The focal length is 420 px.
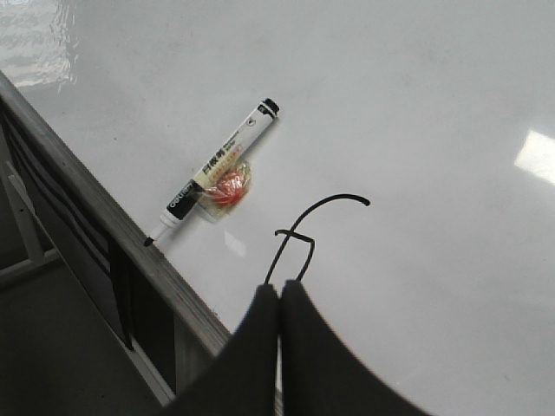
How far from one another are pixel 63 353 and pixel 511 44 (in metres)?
1.307

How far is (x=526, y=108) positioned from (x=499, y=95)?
0.060 ft

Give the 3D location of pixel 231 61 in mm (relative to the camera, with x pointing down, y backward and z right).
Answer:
(-119, -368, -43)

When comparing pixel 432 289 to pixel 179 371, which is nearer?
pixel 432 289

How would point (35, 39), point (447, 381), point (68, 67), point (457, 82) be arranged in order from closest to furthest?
1. point (447, 381)
2. point (457, 82)
3. point (68, 67)
4. point (35, 39)

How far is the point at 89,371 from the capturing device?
3.845 feet

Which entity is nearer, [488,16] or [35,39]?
[488,16]

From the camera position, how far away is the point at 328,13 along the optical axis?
343 mm

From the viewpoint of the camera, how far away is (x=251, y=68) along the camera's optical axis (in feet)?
1.167

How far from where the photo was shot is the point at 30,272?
1.344 m

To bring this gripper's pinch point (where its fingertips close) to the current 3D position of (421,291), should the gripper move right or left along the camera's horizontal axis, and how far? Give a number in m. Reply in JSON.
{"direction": "right", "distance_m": 0.082}

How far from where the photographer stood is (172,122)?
1.216ft

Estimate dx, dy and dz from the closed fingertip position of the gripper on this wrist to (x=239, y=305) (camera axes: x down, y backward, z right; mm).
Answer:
(41, -175, -29)

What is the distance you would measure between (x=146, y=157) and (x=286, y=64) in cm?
14.2

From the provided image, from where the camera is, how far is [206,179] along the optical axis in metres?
0.307

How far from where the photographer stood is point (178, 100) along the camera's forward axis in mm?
377

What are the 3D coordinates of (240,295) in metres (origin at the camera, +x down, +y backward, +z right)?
(0.067, -0.295, -0.028)

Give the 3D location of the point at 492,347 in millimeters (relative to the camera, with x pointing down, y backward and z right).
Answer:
(80, -232, 114)

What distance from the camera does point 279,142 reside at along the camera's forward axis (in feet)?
1.060

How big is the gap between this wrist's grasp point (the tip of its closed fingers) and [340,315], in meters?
0.159

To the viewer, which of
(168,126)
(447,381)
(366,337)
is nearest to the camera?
(447,381)

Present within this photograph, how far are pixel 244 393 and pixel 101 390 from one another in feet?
4.141

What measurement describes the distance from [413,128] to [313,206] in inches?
3.33

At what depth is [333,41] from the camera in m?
0.333

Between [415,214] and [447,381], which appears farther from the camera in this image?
[415,214]

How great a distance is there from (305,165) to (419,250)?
0.100m

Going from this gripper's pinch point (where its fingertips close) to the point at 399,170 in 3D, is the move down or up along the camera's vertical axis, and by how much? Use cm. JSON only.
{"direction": "up", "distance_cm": 5.1}
